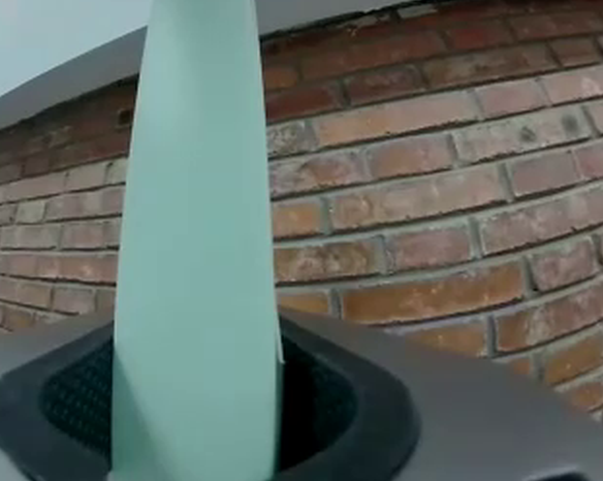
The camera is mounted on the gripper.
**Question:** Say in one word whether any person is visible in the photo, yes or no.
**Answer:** No

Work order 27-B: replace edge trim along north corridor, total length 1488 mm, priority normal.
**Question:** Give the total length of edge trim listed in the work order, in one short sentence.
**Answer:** The total length of edge trim is 1488 mm.

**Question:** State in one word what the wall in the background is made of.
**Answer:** Brick

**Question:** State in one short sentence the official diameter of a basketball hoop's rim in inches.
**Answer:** A basketball hoop's rim is 18 inches in diameter.

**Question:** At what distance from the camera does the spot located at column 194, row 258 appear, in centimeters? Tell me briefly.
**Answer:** Close to 8.9 cm.

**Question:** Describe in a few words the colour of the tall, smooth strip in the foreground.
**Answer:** Pale mint green

